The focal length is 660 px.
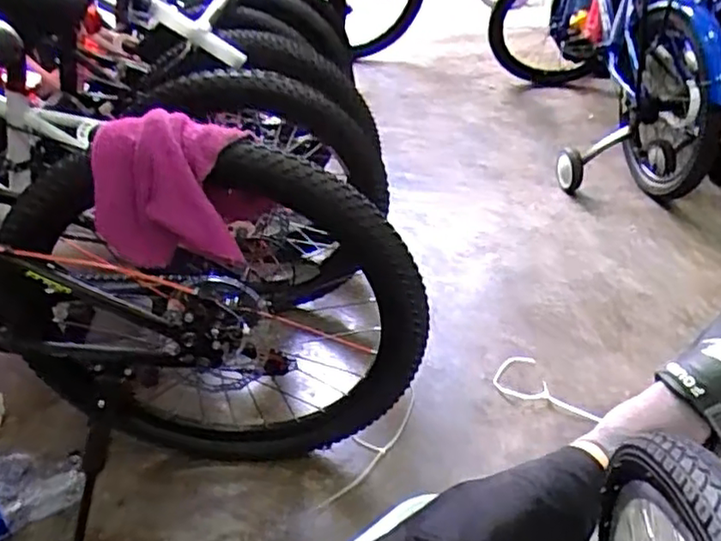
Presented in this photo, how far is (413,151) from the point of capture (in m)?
1.750

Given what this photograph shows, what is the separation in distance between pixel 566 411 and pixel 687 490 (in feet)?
2.542

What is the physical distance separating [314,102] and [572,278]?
749mm

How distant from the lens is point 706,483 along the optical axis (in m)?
0.319

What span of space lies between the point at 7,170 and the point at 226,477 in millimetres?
597

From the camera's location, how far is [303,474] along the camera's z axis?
98.2cm

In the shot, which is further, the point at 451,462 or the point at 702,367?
the point at 451,462

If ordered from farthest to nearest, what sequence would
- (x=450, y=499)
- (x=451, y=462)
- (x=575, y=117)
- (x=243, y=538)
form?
(x=575, y=117)
(x=451, y=462)
(x=243, y=538)
(x=450, y=499)

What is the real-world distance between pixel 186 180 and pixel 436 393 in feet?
2.027

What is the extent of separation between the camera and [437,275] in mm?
1378

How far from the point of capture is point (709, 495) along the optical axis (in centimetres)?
31.0

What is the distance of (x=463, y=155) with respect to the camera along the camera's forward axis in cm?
179.4

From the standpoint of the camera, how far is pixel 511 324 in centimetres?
126.7

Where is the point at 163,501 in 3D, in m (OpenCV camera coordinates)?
(-0.287, 0.335, 0.959)

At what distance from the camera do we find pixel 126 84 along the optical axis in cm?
114.0

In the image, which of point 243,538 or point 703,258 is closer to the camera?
point 243,538

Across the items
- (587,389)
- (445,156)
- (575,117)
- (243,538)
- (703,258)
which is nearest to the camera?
(243,538)

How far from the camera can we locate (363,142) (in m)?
1.016

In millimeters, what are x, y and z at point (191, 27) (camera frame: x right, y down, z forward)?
(-266, -383, 1038)

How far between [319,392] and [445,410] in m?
0.208

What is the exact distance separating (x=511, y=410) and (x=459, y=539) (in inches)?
21.69

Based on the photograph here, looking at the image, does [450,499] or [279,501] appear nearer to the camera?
[450,499]

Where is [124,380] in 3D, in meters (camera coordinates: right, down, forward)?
(-0.300, 0.140, 0.836)
